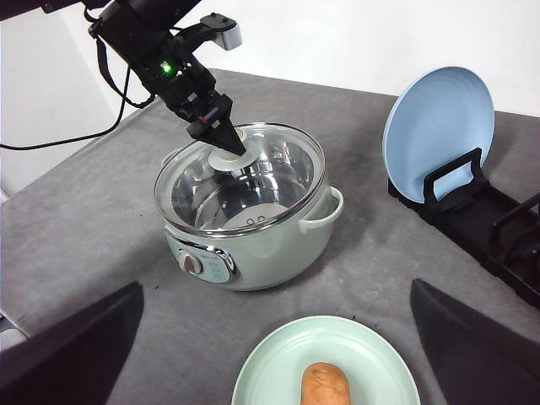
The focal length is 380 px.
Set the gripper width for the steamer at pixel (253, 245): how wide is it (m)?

That'd be about 0.228 m.

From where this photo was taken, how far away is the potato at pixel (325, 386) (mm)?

About 393 mm.

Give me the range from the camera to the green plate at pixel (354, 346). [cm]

Depth: 46.0 cm.

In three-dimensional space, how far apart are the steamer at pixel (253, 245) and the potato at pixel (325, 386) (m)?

Roughly 0.172 m.

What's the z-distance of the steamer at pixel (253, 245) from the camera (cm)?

About 46.1 cm from the camera.

